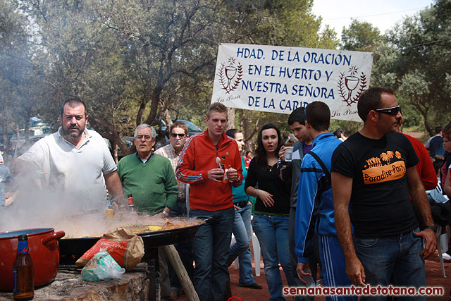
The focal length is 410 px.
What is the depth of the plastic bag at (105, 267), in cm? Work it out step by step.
Edges: (81, 270), (125, 270)
Real span ≈ 26.7 cm
Span in the image = 125 - 81 = 44 px
Depth = focal length · real span / span in the image = 410 · 26.7 / 44 = 248.8 cm
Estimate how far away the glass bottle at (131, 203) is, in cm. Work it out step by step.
Edges: (129, 193), (132, 211)
Real span ≈ 18.2 cm
Span in the image = √((132 - 129)² + (211 - 193)²) = 18 px
Depth = focal length · real span / span in the image = 410 · 18.2 / 18 = 414.6 cm
